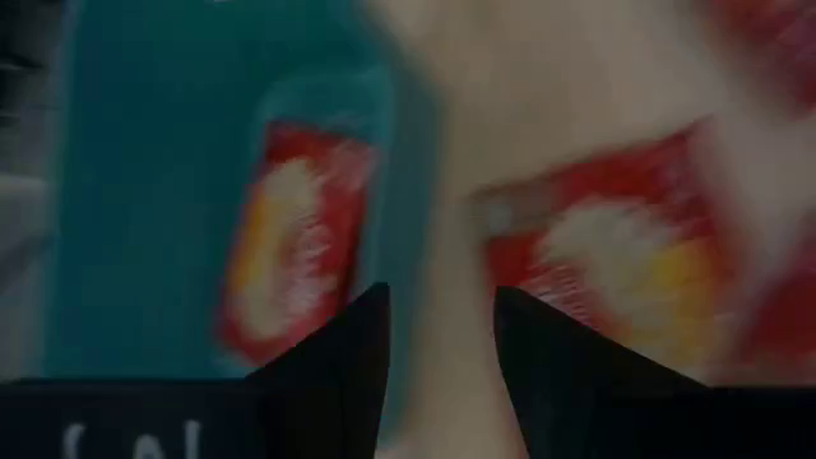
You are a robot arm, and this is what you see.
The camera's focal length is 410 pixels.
depth to the red snack packet near (604, 237) ... 0.185 m
